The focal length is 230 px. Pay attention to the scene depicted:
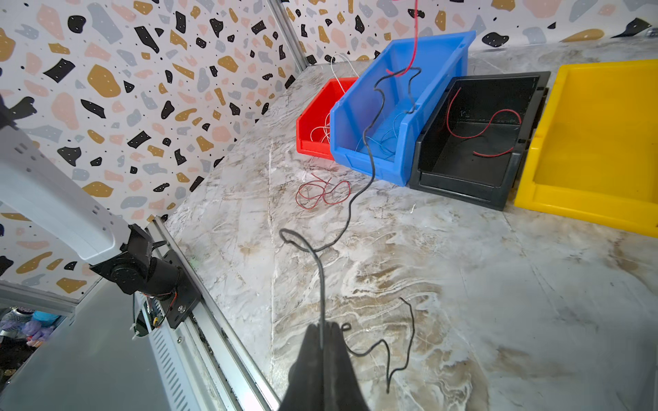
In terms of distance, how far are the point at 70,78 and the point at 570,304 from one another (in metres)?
0.95

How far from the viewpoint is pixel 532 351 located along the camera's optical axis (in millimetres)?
225

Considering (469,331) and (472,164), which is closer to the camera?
(469,331)

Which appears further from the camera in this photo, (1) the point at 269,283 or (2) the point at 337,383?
(1) the point at 269,283

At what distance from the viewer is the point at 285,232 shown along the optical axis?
45.2 centimetres

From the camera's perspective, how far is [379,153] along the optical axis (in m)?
0.46

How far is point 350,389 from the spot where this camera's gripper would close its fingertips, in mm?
34

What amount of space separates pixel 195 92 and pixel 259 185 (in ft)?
1.25

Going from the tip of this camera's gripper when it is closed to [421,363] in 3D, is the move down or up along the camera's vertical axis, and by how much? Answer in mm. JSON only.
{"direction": "down", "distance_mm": 114}

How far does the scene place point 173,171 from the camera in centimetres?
72.0

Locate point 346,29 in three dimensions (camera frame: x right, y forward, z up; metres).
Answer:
(0.068, 0.706, 0.499)

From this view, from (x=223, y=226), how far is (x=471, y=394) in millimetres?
515

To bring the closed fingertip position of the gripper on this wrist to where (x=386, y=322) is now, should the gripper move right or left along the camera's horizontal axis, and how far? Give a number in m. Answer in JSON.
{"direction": "right", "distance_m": 0.078}

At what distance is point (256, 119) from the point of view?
0.86 meters

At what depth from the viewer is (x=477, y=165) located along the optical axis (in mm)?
355

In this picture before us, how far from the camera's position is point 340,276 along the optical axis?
353 mm

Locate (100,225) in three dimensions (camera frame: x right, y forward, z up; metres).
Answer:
(-0.333, 0.342, -0.030)

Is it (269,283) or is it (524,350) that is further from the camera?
(269,283)

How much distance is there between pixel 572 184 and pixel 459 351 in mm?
240

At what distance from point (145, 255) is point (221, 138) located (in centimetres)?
48.6

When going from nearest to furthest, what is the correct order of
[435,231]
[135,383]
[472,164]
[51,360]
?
[435,231]
[472,164]
[135,383]
[51,360]

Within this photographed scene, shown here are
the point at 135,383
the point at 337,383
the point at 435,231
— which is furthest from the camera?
the point at 135,383

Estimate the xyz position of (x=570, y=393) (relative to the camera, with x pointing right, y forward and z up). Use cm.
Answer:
(21.6, 20.2, -15.5)

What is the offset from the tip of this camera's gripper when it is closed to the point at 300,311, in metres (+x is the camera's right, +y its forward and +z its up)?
(-0.036, 0.253, -0.100)

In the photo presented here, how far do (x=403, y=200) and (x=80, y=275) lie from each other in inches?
33.39

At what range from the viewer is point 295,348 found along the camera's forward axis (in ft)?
1.05

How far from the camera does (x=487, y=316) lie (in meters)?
0.25
